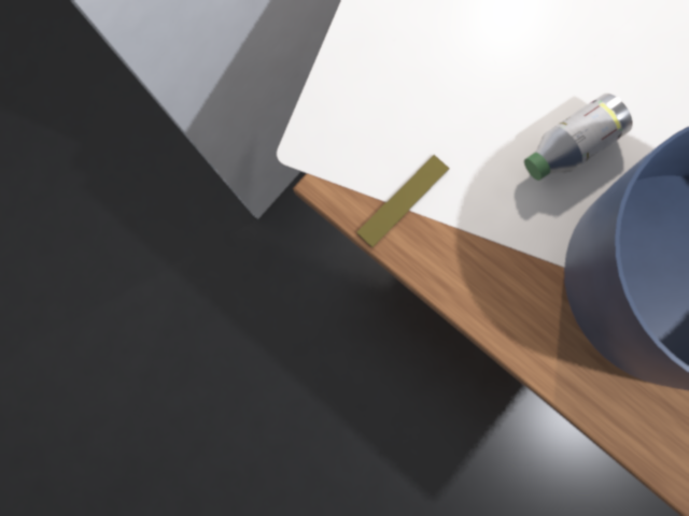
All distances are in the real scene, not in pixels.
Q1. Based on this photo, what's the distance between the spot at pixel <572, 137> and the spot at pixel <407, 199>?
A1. 19.4 centimetres.

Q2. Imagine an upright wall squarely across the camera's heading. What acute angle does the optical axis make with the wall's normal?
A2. 80°.

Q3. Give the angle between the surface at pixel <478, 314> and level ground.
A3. 0°.

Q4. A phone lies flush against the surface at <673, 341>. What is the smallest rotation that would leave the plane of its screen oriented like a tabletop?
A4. 0°.

